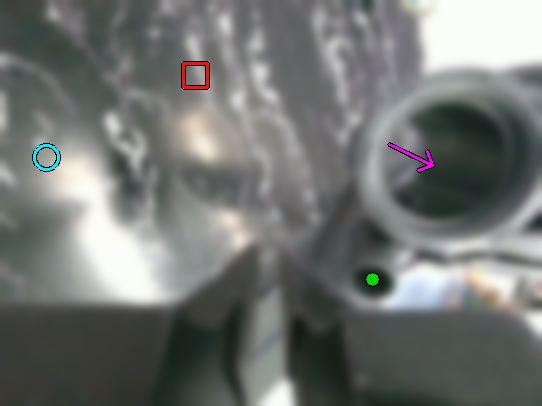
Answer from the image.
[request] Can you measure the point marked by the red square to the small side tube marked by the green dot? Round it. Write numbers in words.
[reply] Twenty-seven centimetres
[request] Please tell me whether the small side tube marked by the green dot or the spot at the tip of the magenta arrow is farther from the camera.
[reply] The spot at the tip of the magenta arrow
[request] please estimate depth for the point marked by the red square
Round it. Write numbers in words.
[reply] Thirty-two centimetres
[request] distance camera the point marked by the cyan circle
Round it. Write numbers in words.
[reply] Twenty-five centimetres
